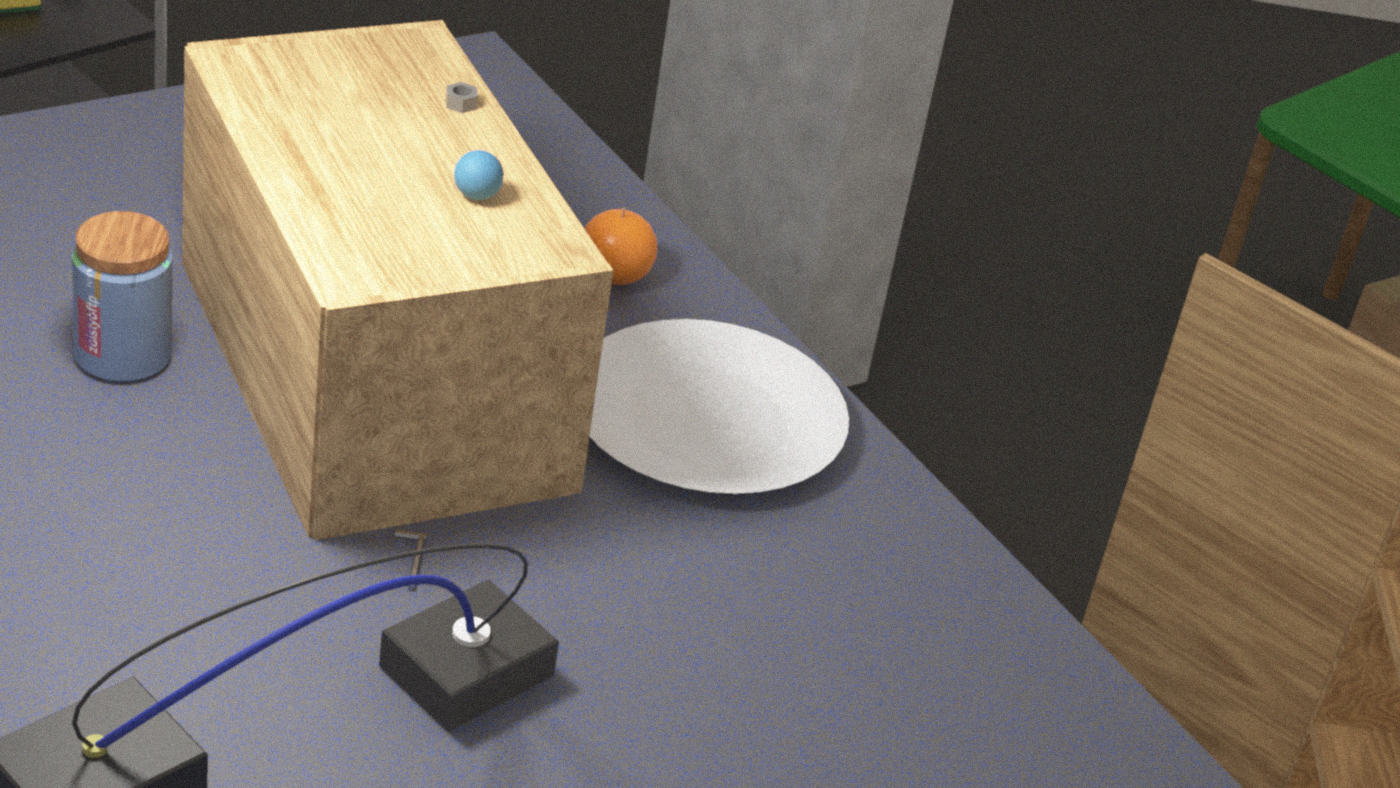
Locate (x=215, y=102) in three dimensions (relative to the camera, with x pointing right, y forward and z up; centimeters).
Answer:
(-40.0, 198.4, 24.1)

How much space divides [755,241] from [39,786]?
2.14m

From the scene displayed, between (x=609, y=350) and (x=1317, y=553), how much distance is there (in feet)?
3.25

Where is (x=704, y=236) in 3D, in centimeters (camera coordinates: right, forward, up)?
(0.7, 367.3, 24.1)

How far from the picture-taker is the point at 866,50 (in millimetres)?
3225

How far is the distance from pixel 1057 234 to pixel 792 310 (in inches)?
29.37

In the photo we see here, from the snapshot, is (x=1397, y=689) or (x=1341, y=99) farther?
(x=1341, y=99)

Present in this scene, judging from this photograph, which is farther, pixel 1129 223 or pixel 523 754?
pixel 1129 223

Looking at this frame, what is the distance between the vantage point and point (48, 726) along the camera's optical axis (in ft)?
5.15

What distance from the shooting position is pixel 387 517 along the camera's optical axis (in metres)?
1.93

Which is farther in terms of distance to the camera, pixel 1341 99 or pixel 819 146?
pixel 1341 99

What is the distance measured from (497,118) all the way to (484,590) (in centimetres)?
42.8

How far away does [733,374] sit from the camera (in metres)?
2.16

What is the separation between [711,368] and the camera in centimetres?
216.3

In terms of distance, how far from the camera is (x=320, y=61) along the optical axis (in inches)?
81.08

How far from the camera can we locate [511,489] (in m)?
1.97

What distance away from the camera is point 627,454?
203.0cm
